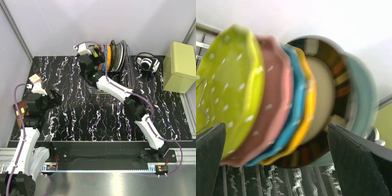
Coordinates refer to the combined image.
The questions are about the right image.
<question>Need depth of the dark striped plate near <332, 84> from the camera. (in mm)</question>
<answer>265mm or so.</answer>
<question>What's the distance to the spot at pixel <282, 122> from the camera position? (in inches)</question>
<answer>Estimated at 8.4in.</answer>
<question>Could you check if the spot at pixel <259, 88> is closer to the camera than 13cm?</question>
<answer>no</answer>
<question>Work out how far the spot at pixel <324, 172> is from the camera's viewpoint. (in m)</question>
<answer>Somewhere near 0.434m.</answer>
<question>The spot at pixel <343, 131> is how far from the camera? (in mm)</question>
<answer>122mm, roughly.</answer>
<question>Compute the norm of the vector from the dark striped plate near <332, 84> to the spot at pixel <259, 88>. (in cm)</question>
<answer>About 12.3cm apart.</answer>
